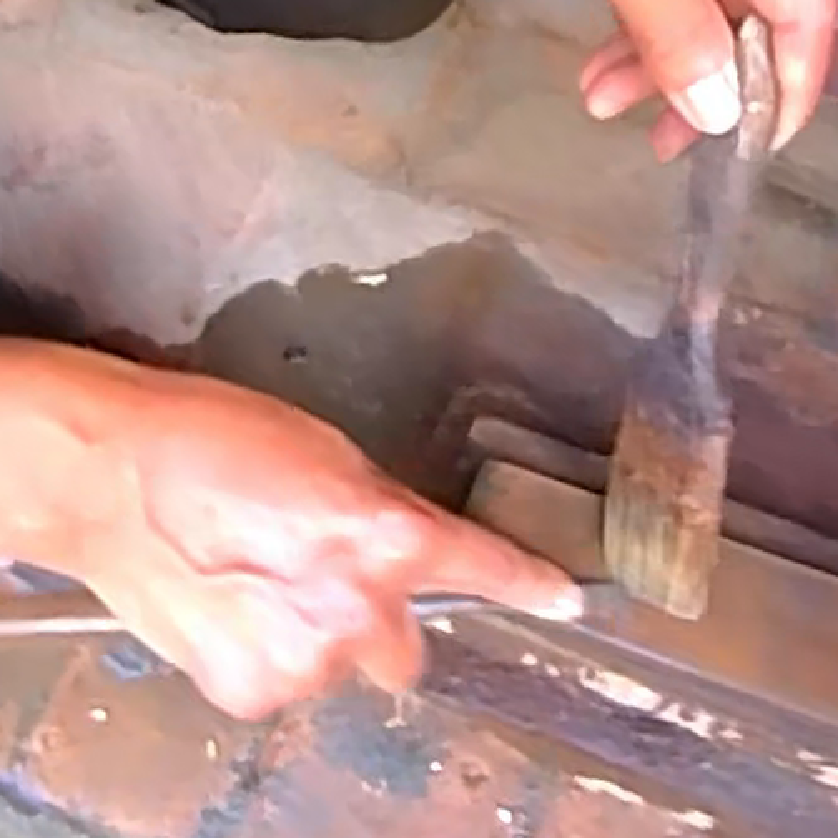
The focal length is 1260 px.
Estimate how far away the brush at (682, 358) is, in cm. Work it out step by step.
Opposite edges: (746, 18), (663, 608)
Physical size across the line of sight ≈ 19.1 cm
Size in pixels = √((746 - 663)² + (608 - 18)²) = 596 px
Depth = focal length × physical size / size in pixels = 1260 × 19.1 / 596 = 40.4 cm
